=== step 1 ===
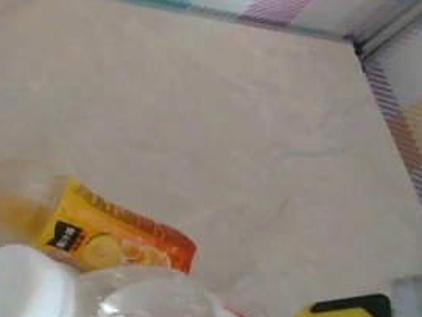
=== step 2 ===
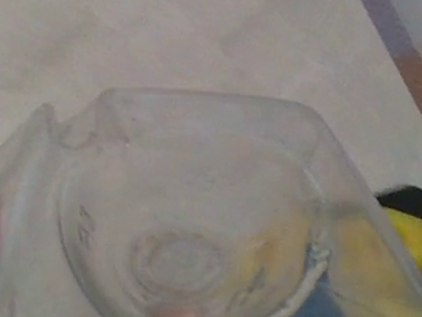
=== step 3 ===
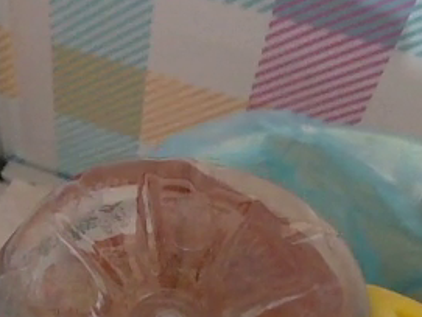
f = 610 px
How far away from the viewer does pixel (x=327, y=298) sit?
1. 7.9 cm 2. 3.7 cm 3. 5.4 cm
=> 1. 7.9 cm
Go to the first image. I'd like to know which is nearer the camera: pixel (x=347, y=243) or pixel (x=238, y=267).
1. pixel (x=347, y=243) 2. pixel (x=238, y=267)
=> 2. pixel (x=238, y=267)
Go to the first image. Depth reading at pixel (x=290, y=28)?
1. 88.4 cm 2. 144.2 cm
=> 1. 88.4 cm
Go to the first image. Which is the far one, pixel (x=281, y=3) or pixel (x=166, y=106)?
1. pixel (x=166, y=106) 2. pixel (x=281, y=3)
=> 2. pixel (x=281, y=3)
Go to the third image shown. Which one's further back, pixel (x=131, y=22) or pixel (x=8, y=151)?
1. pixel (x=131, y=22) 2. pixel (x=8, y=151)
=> 2. pixel (x=8, y=151)
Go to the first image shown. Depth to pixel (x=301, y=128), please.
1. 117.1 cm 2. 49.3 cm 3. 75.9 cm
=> 3. 75.9 cm
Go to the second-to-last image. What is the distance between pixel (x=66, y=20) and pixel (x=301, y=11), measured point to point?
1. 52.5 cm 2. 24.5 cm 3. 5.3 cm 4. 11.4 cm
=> 2. 24.5 cm
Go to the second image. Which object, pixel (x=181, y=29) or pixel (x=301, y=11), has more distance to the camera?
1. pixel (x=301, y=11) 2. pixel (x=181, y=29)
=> 1. pixel (x=301, y=11)
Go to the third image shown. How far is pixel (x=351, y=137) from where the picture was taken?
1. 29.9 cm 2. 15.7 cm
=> 1. 29.9 cm
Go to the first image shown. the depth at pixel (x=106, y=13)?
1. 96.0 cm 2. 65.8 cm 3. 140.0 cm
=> 2. 65.8 cm
